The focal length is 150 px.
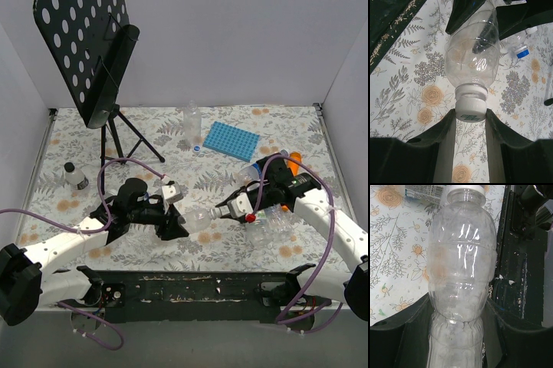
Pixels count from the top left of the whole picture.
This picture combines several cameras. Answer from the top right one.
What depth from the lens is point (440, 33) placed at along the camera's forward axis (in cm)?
32.6

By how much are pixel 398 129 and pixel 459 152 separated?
0.766 feet

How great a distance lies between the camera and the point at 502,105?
368 mm

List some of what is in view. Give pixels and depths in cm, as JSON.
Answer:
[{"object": "blue-capped bottle", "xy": [520, 49], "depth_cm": 36.4}]

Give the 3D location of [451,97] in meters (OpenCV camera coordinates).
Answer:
(-0.020, 0.012, 0.316)

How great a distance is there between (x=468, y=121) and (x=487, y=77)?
0.159 feet

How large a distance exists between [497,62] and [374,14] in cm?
25.7

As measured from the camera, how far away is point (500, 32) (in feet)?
0.624

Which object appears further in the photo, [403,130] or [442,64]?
[442,64]

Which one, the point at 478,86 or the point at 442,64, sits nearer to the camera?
the point at 478,86

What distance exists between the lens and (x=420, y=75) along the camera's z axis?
0.973 ft

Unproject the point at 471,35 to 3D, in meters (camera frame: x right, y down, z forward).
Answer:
(0.010, -0.056, 0.149)

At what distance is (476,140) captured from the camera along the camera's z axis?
32.4 centimetres

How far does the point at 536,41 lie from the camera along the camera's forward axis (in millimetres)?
459

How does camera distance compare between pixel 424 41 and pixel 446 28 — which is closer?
pixel 446 28

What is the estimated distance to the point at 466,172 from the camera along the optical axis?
305mm

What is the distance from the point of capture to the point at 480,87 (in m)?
0.138

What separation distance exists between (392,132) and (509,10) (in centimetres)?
26.2
